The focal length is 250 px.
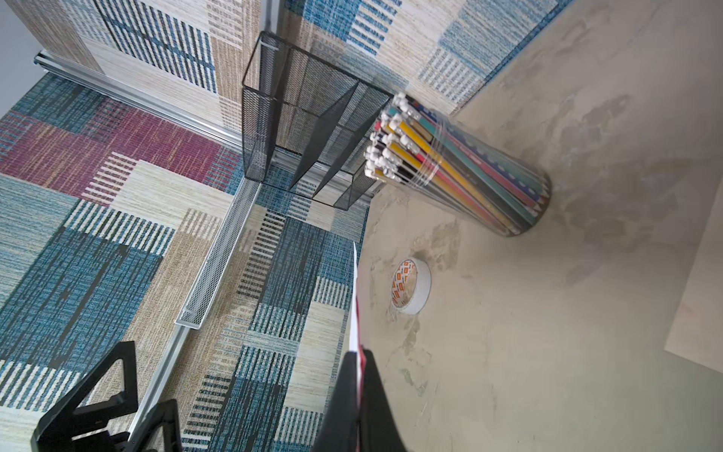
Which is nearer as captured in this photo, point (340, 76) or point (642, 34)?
point (642, 34)

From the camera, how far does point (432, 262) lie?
1.404 feet

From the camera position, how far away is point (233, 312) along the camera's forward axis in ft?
2.208

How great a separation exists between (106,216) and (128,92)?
0.334 meters

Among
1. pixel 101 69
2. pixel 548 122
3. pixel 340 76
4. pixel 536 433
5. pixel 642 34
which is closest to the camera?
pixel 536 433

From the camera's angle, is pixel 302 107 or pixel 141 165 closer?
pixel 302 107

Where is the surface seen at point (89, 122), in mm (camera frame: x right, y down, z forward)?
(-704, -247, 667)

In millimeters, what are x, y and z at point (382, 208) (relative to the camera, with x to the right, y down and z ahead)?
(71, -39, 731)

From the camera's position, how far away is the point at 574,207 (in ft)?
0.801

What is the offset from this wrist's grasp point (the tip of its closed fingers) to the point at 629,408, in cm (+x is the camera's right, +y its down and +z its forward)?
(18.4, 6.7, 7.7)

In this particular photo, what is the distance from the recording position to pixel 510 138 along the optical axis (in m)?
0.351

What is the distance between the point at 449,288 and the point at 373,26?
0.432 meters

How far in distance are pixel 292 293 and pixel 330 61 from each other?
1.845 feet

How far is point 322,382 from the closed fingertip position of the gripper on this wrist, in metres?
0.715

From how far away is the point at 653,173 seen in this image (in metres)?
0.198

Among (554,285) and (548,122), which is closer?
(554,285)

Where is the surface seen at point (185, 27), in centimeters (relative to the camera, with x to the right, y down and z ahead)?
(-34.2, -36.4, 50.5)

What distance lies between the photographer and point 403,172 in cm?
24.3

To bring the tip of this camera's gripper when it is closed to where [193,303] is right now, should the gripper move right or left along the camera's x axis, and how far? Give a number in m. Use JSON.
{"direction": "left", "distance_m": 0.376}

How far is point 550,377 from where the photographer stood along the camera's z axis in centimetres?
21.8

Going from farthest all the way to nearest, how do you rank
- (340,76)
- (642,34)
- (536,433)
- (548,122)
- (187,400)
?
(187,400)
(340,76)
(548,122)
(642,34)
(536,433)

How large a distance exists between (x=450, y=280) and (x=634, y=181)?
0.219m

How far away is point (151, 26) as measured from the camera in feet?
1.701

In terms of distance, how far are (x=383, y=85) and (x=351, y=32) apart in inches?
4.49

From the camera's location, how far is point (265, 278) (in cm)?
72.5

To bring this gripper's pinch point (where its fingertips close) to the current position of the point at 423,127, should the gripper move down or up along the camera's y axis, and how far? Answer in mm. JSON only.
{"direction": "up", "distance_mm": 130}

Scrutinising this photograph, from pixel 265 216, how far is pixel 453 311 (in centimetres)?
60.8
